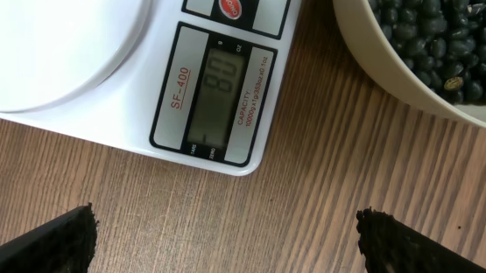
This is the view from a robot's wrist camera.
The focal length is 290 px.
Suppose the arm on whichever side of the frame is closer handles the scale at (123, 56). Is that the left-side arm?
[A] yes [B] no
A

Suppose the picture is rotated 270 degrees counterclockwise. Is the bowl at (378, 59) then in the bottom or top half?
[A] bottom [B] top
A

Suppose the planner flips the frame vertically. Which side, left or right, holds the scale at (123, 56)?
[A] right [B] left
B

